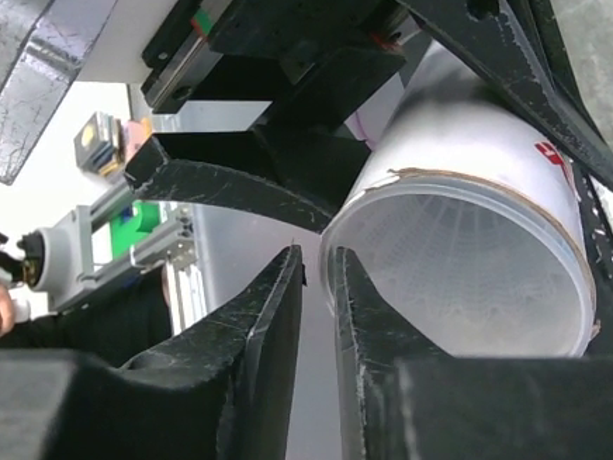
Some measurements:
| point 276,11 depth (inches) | 5 |
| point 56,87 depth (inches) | 4 |
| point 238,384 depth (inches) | 3 |
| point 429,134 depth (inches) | 6 |
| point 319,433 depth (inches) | 23 |
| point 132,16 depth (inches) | 5 |
